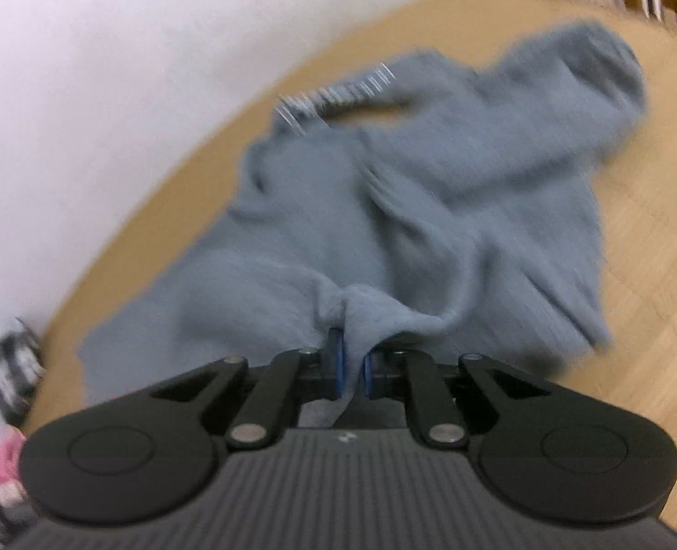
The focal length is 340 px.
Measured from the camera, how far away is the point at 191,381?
0.08m

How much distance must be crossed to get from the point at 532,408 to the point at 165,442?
79mm

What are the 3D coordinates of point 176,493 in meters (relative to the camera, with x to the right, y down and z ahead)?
(-0.028, 0.037, 0.044)

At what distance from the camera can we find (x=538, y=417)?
5.9 cm

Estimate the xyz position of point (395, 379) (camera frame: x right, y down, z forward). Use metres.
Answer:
(0.016, 0.030, 0.094)

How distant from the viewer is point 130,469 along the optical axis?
46 mm

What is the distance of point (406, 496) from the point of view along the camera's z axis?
0.152 ft

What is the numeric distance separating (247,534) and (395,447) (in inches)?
1.28

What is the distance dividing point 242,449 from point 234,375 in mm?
28

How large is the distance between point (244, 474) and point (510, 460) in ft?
0.16

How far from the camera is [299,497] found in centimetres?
4.7

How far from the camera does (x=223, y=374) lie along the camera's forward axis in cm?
8.4

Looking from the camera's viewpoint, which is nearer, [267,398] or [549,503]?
[549,503]

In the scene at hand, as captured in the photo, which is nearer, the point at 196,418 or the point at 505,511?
the point at 505,511

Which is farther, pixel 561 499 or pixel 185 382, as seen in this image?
pixel 185 382

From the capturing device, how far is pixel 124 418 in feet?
0.20

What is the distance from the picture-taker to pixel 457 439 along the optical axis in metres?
0.06

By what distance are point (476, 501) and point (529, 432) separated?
2.1cm

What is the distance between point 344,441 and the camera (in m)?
0.06

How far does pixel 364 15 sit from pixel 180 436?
60.3 cm

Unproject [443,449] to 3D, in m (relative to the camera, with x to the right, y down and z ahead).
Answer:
(0.020, 0.034, 0.057)
